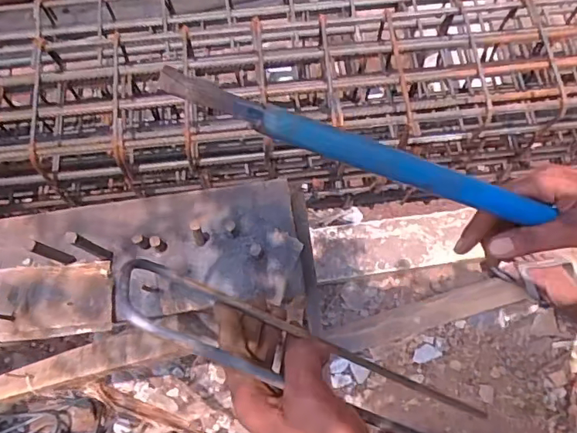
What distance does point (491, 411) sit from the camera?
3.822 ft

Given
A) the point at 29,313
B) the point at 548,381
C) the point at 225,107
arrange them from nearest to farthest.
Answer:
the point at 225,107 < the point at 29,313 < the point at 548,381

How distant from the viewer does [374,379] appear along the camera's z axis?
1196mm

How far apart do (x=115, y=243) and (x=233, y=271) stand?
12.1cm

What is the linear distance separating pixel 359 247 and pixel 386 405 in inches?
14.26

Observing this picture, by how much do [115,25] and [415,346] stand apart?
1.00 meters

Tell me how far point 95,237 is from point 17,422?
35.83 inches

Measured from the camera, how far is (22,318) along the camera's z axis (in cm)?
49.7

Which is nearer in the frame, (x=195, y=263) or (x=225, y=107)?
(x=225, y=107)

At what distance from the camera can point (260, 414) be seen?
345mm

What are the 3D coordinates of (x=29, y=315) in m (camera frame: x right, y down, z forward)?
(-0.246, 0.094, 0.497)

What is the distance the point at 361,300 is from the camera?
1266 millimetres

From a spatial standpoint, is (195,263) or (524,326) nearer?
(195,263)

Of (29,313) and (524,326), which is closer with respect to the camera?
(29,313)

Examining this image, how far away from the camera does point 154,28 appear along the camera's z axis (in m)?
1.22

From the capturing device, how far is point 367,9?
1216 millimetres

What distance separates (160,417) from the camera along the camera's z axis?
788 millimetres

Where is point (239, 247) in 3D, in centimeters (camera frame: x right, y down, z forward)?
(-4.8, 3.0, 51.9)

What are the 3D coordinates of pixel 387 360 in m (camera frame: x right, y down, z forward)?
(0.227, 0.331, 1.199)

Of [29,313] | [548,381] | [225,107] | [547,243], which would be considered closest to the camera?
[225,107]

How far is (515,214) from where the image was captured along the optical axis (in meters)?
0.41

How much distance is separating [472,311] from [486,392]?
0.591 feet

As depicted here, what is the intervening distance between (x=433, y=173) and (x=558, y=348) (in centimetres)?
102.6
